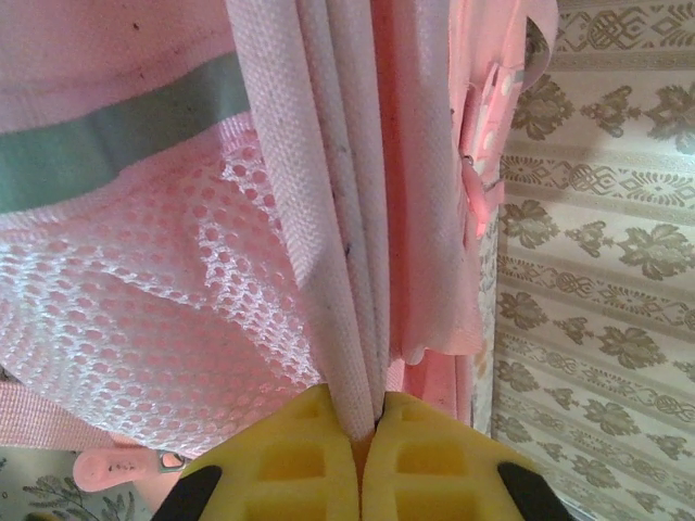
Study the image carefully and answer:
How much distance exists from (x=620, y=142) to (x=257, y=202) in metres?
0.435

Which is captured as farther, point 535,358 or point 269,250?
point 535,358

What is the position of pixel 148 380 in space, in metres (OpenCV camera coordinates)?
(-0.047, 0.028, 0.098)

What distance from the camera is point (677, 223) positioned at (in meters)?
0.412

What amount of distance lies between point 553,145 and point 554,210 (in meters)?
0.076

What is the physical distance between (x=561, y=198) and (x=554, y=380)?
0.297m

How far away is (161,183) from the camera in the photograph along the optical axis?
3.68 inches

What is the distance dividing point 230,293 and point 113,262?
26 millimetres

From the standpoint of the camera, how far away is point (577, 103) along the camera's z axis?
41.7 centimetres

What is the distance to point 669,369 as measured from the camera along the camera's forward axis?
1.625 feet

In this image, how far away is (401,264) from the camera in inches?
4.18

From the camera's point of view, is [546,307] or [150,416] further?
[546,307]

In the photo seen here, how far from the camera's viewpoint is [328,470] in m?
0.063

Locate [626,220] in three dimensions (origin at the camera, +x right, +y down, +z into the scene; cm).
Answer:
(29.1, -4.3, 44.3)

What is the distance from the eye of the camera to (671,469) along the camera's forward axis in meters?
0.566

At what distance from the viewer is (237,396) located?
0.106 metres

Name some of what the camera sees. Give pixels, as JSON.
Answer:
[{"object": "student bag", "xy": [130, 282]}]

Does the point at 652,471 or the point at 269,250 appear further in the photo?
the point at 652,471
